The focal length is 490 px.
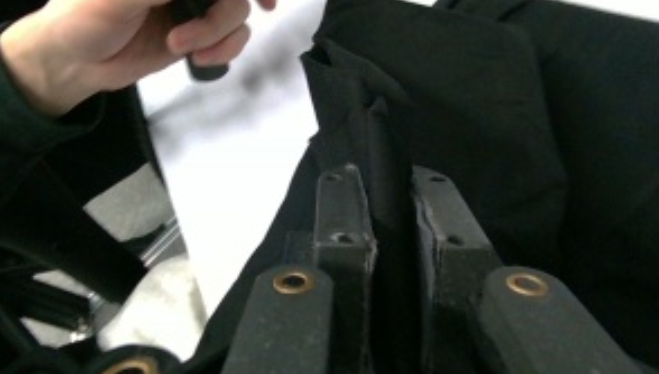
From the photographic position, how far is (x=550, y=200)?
0.147 metres

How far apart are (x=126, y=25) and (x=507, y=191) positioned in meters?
0.210

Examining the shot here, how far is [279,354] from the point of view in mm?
57

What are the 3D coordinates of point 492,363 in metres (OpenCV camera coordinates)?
(0.021, 0.023, 0.065)

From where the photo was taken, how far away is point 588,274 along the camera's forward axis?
0.134 m

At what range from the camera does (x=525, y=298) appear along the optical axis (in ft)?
0.219

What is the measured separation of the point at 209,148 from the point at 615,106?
21.2 centimetres

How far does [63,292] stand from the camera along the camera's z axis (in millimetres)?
1372

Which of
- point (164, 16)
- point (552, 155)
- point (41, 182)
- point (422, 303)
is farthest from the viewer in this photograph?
point (41, 182)

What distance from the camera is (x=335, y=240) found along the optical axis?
0.264 ft

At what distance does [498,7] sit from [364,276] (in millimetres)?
165

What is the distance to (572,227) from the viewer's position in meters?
0.144

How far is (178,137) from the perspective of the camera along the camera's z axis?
31.7 cm

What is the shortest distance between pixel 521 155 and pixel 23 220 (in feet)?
1.488

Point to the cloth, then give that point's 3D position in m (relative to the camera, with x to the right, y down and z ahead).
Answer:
(530, 101), at (0.070, -0.030, 0.168)

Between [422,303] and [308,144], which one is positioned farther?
[308,144]

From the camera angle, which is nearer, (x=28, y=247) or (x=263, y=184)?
(x=263, y=184)

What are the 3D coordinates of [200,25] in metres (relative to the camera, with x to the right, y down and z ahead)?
(-0.070, -0.088, 0.261)
